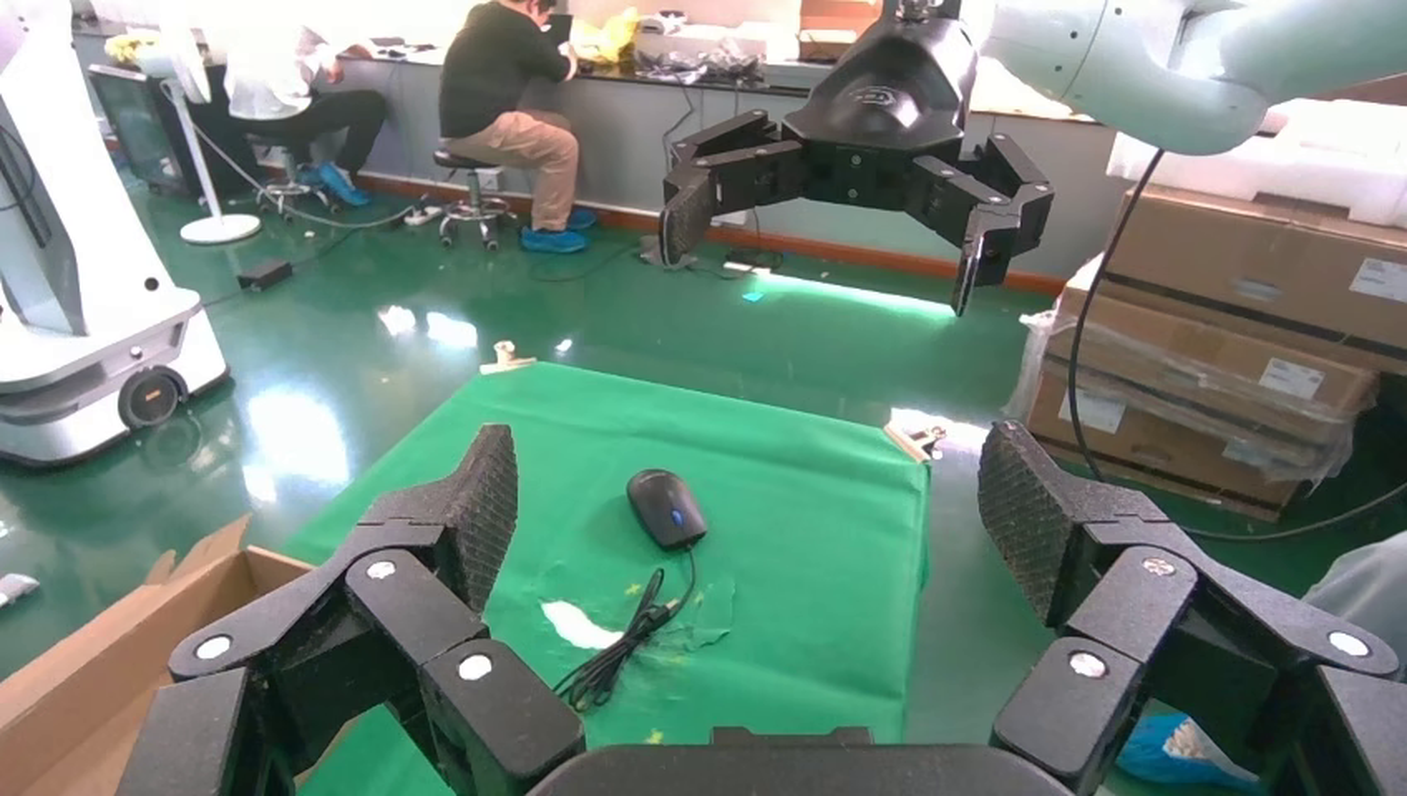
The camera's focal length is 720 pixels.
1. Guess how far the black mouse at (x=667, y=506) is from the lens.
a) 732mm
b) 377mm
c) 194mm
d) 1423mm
a) 732mm
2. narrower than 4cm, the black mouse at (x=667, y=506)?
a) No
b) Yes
a) No
